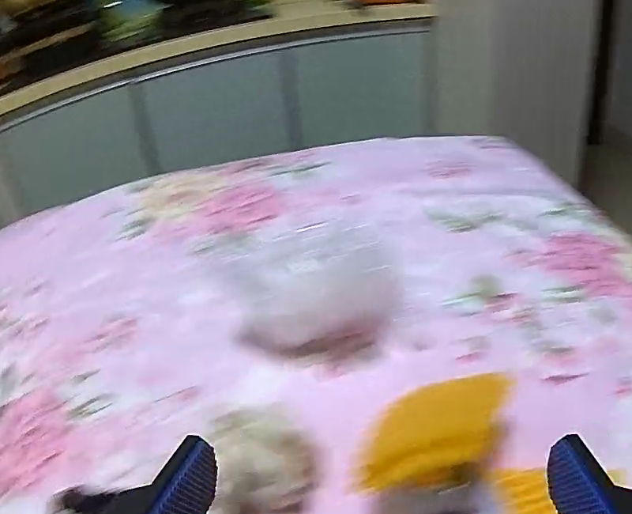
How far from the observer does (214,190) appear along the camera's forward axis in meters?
0.474

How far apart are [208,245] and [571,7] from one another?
1.023 metres

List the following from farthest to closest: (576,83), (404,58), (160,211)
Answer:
(404,58)
(576,83)
(160,211)

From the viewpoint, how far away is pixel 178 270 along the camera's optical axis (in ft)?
1.243

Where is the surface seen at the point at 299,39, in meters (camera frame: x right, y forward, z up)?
(-0.052, 1.087, 0.522)

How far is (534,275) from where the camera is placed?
1.055 feet

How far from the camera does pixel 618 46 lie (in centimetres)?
194.4

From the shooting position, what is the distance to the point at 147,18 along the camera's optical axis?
4.537 feet

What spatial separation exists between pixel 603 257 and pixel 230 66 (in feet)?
3.165

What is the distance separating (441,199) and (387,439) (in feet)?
0.941

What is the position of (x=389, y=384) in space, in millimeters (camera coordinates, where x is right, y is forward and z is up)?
(40, 264, -71)

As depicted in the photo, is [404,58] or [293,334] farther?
[404,58]

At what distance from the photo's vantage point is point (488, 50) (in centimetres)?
95.7

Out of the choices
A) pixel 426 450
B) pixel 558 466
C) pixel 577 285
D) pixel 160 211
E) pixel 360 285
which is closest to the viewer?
pixel 558 466

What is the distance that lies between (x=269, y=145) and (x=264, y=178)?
0.755 metres

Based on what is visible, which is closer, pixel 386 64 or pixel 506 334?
pixel 506 334

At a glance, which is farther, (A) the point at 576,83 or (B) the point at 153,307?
(A) the point at 576,83

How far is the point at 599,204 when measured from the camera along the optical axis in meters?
1.701

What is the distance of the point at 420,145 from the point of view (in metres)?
0.532

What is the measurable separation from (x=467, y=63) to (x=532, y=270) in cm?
88.7

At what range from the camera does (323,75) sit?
1.150 meters

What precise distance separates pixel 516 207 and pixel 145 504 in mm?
391

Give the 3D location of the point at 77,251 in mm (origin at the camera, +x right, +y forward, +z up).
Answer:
(-223, 418, 11)
